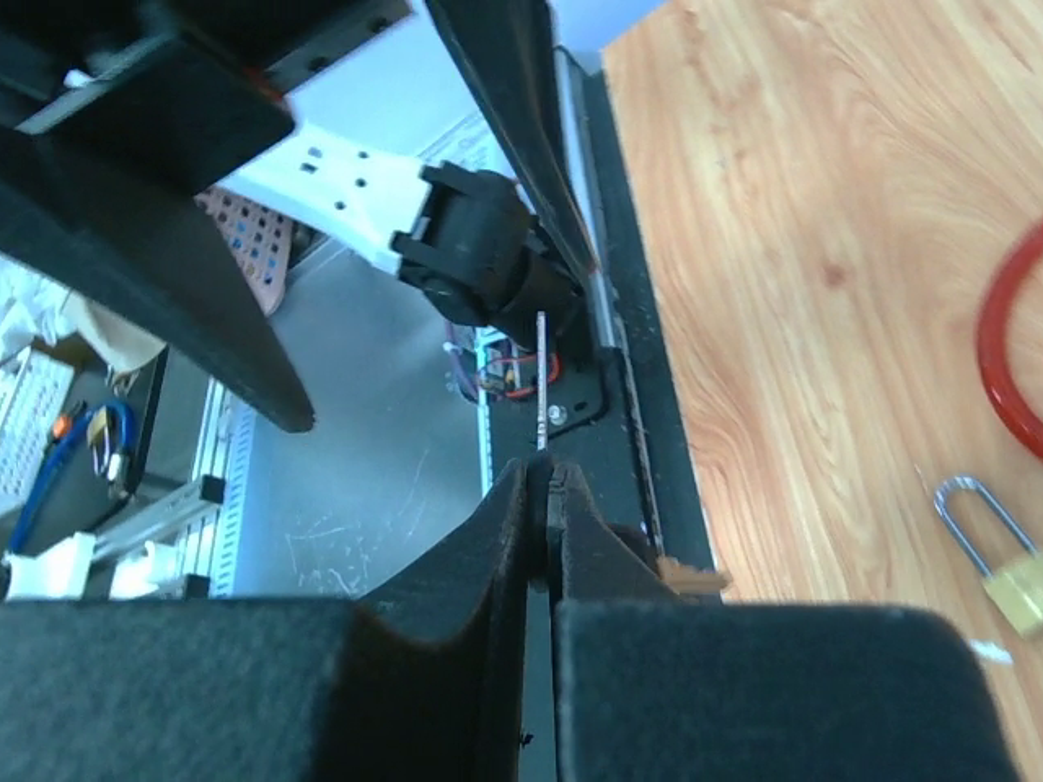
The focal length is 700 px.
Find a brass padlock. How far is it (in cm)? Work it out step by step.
Pixel: (1035, 595)
Opposite edges: (979, 571), (1027, 534)
Size in pixels = √((1027 − 979)² + (571 − 534)²) = 61 px
Physical size ≈ 2.6 cm
Depth = focal length × physical size ÷ size in pixels = 700 × 2.6 ÷ 61 = 29.8 cm
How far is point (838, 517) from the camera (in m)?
0.360
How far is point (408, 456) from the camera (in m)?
0.591
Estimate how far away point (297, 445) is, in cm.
70.6
